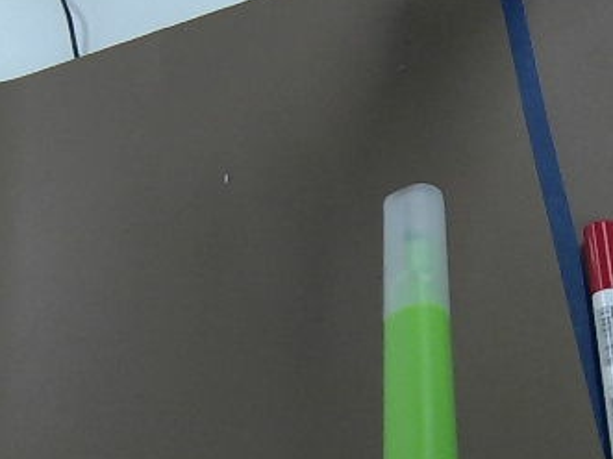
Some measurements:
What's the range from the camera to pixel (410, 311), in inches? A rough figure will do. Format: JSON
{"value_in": 8}
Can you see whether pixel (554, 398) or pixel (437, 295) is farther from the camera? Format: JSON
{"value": "pixel (554, 398)"}
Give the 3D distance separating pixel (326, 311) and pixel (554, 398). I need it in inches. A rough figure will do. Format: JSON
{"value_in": 4}
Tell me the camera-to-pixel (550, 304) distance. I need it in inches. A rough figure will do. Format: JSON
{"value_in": 14}
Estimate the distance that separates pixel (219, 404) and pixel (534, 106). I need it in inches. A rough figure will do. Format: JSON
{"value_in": 8}
